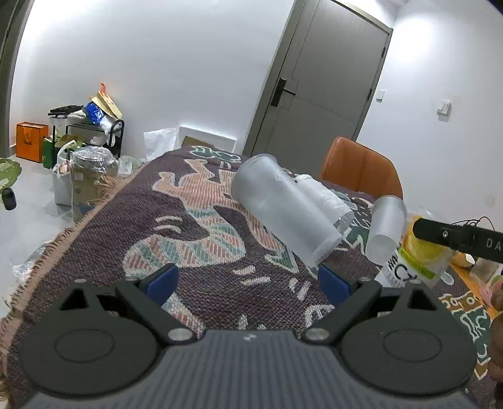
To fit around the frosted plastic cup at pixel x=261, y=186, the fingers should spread 6 centimeters.
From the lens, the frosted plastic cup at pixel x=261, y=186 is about 29 centimeters away.
